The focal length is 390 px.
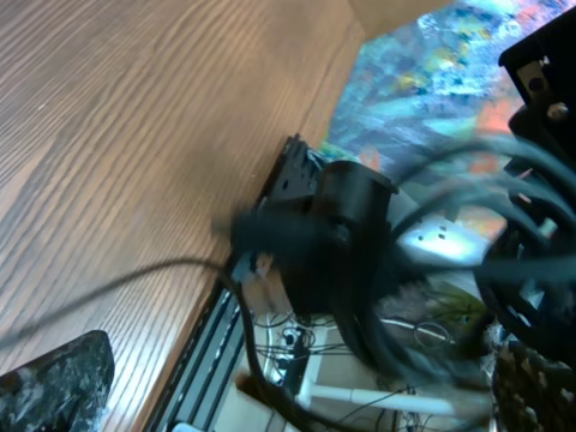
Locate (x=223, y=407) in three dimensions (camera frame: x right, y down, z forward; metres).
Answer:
(-0.063, 0.191, 0.390)

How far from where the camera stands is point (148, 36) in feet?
1.356

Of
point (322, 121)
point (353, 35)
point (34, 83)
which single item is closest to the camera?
point (34, 83)

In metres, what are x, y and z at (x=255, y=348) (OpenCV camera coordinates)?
(-0.036, 0.146, 0.432)

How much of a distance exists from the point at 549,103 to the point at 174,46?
1.290 feet

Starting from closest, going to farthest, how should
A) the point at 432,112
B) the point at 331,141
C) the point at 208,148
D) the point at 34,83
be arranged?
the point at 34,83
the point at 208,148
the point at 432,112
the point at 331,141

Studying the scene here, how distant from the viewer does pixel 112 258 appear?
351 mm

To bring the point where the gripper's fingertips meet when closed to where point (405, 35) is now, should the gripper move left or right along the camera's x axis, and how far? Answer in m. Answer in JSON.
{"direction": "right", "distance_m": 0.243}

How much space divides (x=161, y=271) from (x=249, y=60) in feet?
1.003

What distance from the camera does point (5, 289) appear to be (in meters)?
0.290

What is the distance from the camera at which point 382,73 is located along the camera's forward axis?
0.895 m

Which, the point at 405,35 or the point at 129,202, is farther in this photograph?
the point at 405,35

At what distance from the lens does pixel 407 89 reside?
2.961 feet

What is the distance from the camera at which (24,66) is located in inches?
12.66

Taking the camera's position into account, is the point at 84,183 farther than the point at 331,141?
No

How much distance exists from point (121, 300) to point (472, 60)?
2.635ft

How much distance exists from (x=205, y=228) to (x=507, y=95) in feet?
2.454

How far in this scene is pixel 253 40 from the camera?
1.765 feet

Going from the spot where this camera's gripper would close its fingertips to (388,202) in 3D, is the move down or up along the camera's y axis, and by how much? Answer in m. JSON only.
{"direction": "up", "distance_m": 0.048}

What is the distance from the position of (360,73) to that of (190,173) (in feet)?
2.079

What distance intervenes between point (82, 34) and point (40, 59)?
49mm

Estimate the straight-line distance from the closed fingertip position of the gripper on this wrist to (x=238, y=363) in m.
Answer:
0.342

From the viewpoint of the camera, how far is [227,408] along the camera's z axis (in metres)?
0.394

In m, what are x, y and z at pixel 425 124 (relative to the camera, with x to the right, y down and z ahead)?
(0.345, -0.230, 0.959)

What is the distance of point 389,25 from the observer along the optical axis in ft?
2.599

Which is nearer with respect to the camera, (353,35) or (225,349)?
(225,349)

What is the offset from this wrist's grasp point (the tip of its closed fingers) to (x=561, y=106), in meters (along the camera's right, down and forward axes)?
(0.104, -0.077, 0.052)
